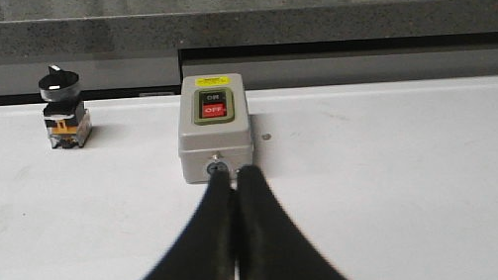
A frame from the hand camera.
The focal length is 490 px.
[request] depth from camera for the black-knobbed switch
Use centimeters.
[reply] 43.2cm.
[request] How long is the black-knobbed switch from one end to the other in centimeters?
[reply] 7.7cm.
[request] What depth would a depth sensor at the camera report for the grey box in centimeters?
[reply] 38.7cm.
